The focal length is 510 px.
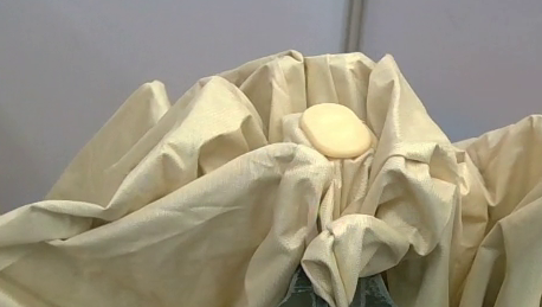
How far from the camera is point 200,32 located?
77.4 centimetres

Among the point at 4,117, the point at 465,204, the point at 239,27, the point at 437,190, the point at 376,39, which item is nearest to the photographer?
the point at 437,190

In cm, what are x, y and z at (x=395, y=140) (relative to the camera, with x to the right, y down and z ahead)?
(3.0, -0.3, 11.9)

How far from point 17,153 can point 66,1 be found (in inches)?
7.42

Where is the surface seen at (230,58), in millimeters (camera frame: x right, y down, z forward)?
(-59, -144, 829)

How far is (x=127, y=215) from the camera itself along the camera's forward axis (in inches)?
5.08

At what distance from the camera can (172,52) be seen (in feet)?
2.482

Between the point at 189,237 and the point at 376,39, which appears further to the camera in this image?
the point at 376,39

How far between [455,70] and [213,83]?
31.24 inches

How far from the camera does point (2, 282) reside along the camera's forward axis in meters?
0.132

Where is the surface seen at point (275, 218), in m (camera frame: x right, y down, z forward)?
(0.001, 0.015, 0.114)

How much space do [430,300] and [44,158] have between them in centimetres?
65.5

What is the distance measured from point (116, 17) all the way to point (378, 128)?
61.2cm

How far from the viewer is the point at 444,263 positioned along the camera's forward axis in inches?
4.51

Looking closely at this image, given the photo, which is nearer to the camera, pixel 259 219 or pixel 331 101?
pixel 259 219

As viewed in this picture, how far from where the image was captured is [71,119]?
69.3 cm

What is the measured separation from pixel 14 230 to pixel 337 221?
0.256 ft

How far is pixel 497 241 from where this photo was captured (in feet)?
0.408

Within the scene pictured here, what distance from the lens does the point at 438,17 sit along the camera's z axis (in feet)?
2.782

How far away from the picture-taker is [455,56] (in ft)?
2.775

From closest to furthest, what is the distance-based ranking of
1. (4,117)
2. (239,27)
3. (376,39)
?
(4,117) < (239,27) < (376,39)

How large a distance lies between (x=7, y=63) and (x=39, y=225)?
1.820 ft

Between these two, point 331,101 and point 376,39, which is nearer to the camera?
point 331,101
